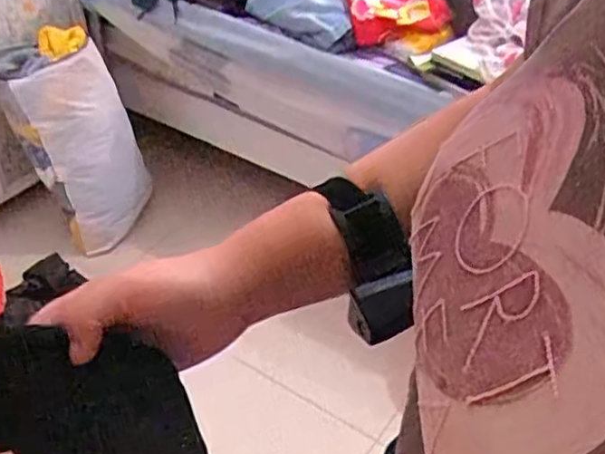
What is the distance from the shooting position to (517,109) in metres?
0.27

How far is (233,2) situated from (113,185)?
19.59 inches

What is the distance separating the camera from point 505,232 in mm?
240

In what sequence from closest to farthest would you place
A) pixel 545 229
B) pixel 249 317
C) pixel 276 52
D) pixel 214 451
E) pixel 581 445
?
pixel 581 445 < pixel 545 229 < pixel 249 317 < pixel 214 451 < pixel 276 52

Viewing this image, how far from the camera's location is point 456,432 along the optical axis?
218mm

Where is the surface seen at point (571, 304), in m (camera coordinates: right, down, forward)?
(0.081, 0.023, 0.205)

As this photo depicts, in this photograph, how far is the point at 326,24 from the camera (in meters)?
1.41

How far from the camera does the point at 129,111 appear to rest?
1615mm

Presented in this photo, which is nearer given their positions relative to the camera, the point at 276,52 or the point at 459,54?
the point at 459,54

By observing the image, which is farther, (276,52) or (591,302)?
(276,52)

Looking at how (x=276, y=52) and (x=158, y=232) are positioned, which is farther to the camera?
(x=158, y=232)

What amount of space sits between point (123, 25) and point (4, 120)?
1.163 feet

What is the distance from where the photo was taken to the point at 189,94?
65.44 inches

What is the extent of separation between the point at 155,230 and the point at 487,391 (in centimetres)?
159.4

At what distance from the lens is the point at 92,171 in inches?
64.58

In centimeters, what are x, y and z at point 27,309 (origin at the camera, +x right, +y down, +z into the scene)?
(-57.8, 17.3, 143.3)

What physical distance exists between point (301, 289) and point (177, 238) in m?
1.44

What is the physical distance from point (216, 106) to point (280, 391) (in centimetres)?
71.7

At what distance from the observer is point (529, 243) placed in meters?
0.23

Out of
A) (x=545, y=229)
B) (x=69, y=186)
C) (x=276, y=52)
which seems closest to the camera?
(x=545, y=229)

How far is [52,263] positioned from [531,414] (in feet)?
4.77

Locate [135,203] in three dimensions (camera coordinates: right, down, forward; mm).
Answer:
(-405, -57, 1655)

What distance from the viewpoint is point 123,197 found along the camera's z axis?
5.331ft
